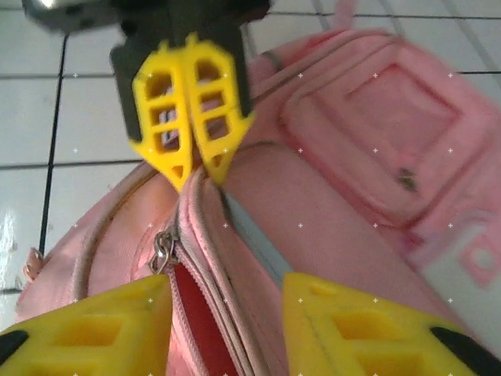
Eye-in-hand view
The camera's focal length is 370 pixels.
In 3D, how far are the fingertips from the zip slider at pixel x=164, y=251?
5.5 centimeters
